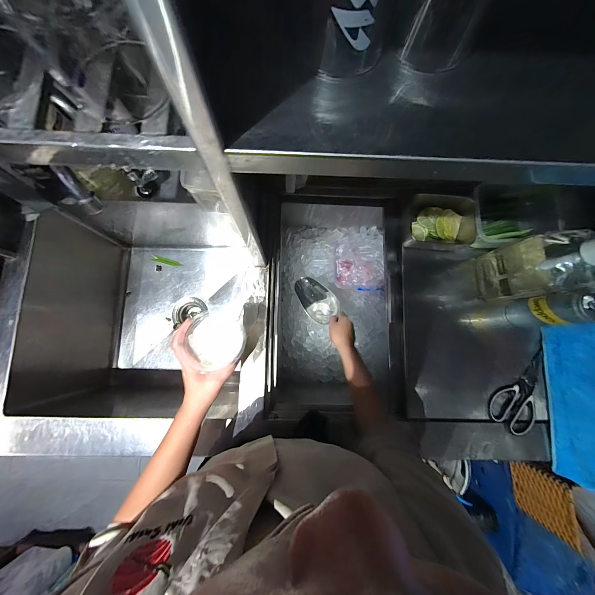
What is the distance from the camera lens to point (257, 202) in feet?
1.698

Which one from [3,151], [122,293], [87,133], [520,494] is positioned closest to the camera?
[87,133]

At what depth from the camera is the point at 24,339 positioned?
0.533 metres

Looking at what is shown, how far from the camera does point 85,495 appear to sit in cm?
134.8

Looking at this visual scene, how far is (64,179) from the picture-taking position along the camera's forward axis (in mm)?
308

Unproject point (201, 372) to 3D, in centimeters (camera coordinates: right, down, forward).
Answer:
(-14.3, 11.2, 38.0)

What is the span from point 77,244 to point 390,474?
83.2cm

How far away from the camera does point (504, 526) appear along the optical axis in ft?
2.191

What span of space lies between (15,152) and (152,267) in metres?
0.414

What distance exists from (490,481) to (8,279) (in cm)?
129.4

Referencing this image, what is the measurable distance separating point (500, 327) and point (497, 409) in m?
0.171

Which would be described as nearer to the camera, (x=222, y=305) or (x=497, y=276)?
(x=497, y=276)

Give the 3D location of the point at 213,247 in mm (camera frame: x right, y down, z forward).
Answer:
(-286, -171, 861)

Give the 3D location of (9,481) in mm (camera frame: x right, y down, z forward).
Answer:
(-1473, 943, 1303)

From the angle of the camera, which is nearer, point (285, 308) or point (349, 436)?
point (349, 436)

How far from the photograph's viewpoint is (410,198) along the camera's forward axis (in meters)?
0.566

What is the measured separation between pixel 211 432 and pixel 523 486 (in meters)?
0.756

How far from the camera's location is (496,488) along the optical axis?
701mm

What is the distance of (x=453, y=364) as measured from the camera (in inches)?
21.97

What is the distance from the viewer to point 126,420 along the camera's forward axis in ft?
1.655

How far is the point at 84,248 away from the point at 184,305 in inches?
11.77

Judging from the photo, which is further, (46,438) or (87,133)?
(46,438)

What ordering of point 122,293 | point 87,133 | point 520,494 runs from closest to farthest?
1. point 87,133
2. point 520,494
3. point 122,293
